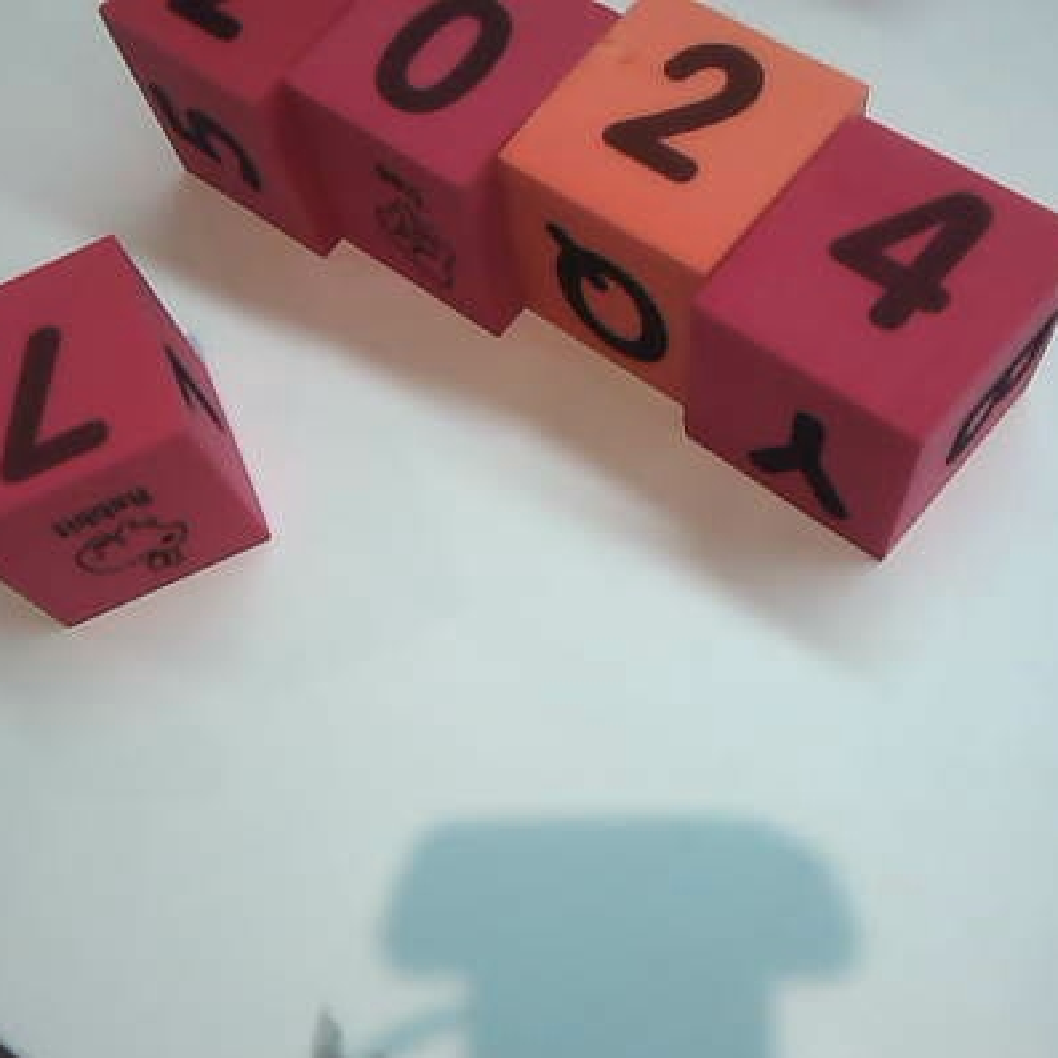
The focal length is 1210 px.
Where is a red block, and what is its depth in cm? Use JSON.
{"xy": [78, 454], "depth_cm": 22.9}
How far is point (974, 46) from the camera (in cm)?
28.8
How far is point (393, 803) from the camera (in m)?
0.248
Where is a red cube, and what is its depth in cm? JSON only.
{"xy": [411, 91], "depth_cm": 24.5}
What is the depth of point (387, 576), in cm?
26.5
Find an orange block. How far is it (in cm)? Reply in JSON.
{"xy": [648, 161], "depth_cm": 23.0}
